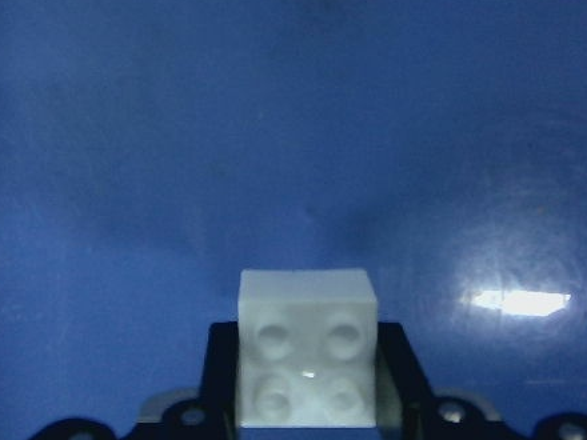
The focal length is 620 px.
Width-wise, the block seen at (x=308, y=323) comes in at 31 mm.
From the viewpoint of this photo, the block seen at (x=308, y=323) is 142 mm away.
